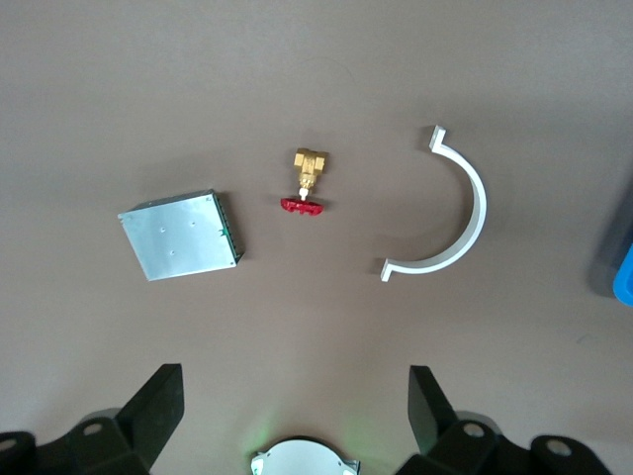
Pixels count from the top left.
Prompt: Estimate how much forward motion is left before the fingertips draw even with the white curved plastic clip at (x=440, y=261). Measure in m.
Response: approximately 0.315 meters

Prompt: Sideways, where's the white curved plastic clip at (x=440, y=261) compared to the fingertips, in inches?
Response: 6.3 inches right

